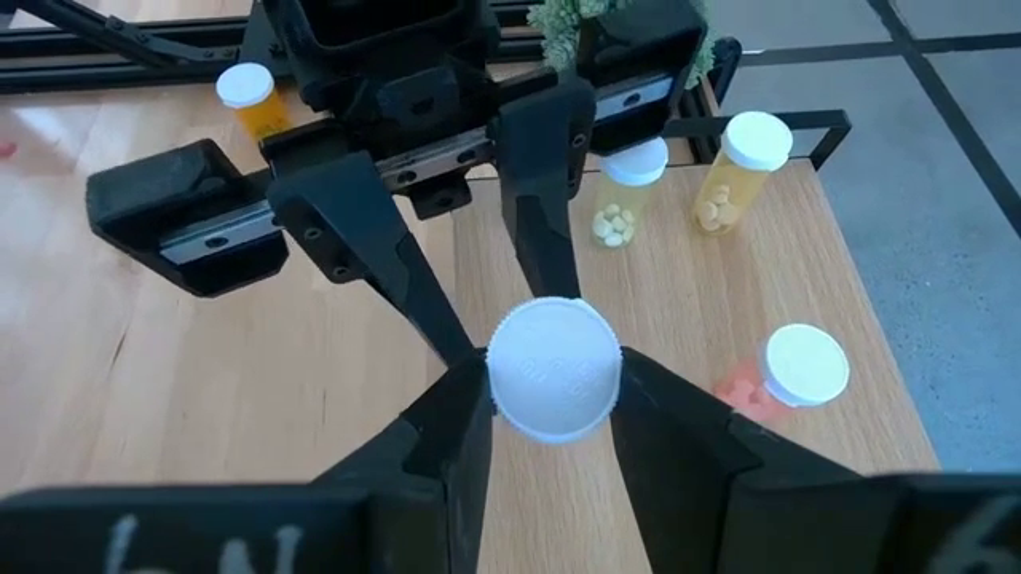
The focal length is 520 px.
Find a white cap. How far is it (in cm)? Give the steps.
Pixel: (552, 367)
Edges: (504, 317), (605, 418)
Span in the image = sqrt((605 - 504)^2 + (418 - 317)^2) = 143 px
Physical span ≈ 2.6 cm
Depth = focal length * physical span / span in the image = 520 * 2.6 / 143 = 9.5 cm
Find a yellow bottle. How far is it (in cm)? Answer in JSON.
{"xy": [737, 168], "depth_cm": 22.0}
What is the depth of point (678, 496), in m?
0.075
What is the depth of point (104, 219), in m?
0.130
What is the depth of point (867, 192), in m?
1.276
